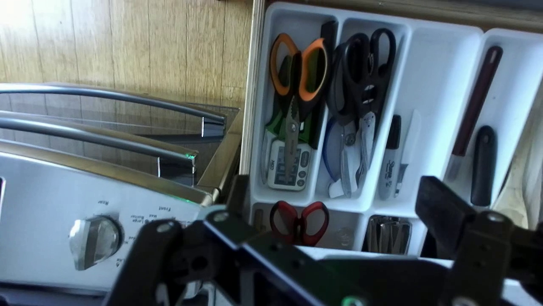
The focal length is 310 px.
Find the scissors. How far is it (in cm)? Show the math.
Pixel: (297, 236)
Endpoints: (269, 222), (328, 224)
Size in the image = √((328 - 269)² + (224 - 222)²) = 59 px
Real size ≈ 9.2 cm
Distance = focal length · real size / size in the image = 310 · 9.2 / 59 = 48.3 cm
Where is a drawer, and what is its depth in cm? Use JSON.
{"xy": [446, 36], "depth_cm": 42.8}
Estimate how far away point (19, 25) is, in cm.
112.4
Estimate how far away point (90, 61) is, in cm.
116.4
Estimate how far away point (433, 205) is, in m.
0.14
